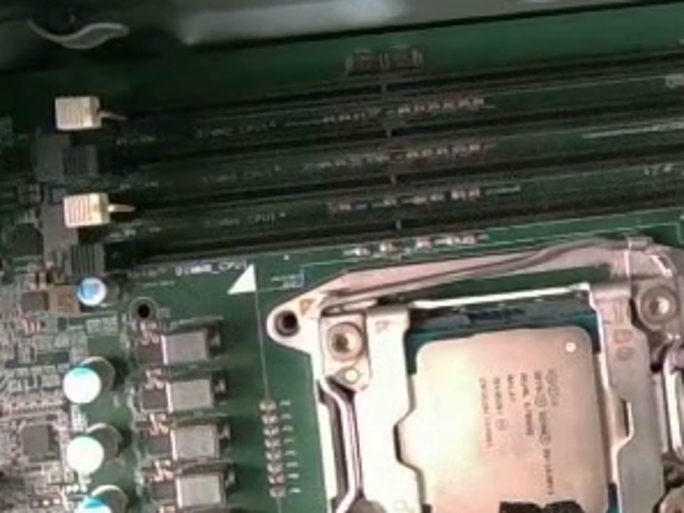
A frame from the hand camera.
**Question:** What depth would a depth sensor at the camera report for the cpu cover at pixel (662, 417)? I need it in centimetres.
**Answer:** 19.6

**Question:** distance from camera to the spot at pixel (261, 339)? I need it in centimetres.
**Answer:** 21.2

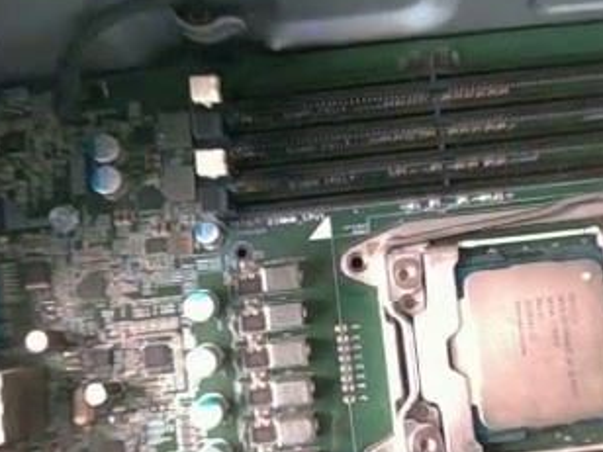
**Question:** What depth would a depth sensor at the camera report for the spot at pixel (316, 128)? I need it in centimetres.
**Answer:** 22.2

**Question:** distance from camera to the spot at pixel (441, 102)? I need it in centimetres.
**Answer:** 22.0

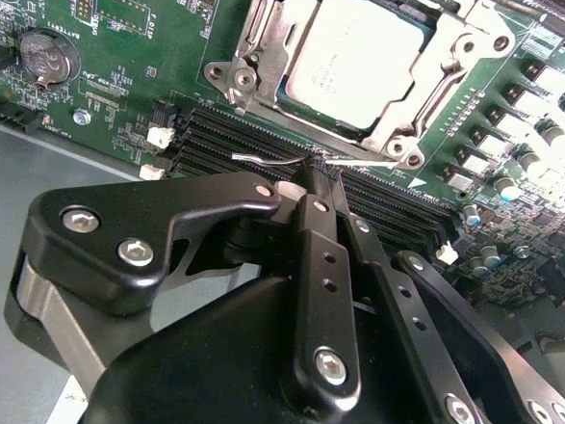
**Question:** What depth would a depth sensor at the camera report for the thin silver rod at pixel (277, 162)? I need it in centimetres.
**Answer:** 17.3

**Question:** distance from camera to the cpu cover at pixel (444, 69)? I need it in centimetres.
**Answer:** 14.2

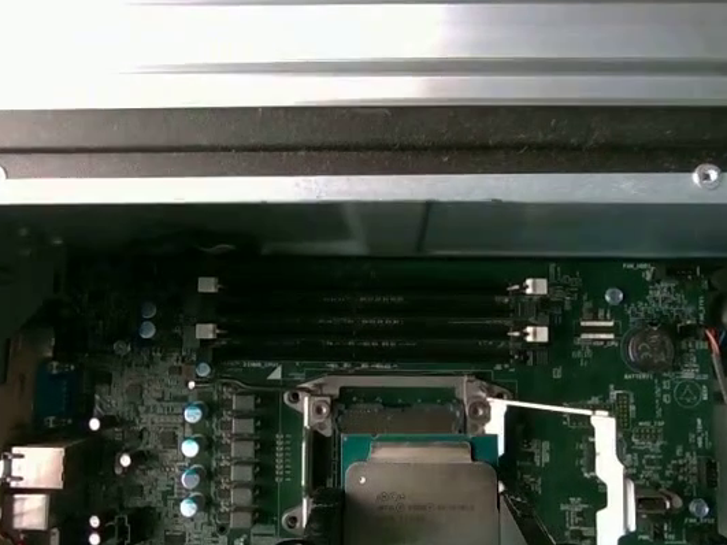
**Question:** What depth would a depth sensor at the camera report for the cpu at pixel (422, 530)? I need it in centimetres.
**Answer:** 14.2

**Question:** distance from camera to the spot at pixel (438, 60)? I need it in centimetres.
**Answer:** 28.0

